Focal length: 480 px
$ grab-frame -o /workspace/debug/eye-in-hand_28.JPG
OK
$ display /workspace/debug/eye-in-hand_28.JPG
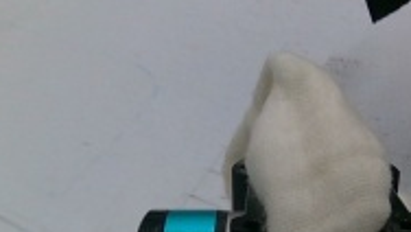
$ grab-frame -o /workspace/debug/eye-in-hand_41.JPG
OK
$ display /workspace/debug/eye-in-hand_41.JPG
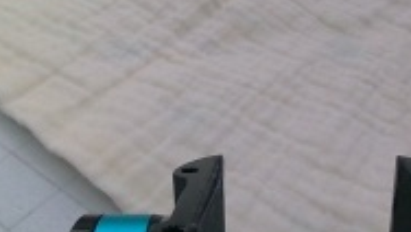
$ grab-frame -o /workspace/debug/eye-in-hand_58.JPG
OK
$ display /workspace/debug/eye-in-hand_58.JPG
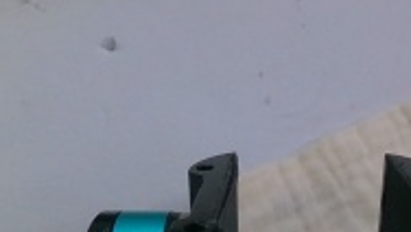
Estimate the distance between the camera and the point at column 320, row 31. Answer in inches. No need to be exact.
8 inches

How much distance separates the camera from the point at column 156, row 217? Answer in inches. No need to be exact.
3 inches

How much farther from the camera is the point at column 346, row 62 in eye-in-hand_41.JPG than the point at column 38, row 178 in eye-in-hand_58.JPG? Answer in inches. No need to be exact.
3 inches

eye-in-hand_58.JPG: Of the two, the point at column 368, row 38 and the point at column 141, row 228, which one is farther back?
The point at column 368, row 38

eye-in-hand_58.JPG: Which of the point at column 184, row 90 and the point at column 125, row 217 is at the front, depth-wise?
The point at column 125, row 217

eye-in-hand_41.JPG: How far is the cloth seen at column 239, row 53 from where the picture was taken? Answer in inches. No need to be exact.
8 inches

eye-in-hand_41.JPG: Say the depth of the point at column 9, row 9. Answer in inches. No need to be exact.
9 inches

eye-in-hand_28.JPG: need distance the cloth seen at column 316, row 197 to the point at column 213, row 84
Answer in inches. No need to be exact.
9 inches

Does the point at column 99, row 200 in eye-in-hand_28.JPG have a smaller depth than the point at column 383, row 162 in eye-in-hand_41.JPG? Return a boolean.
False

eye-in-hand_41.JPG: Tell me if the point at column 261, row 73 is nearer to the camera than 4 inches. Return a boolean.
False

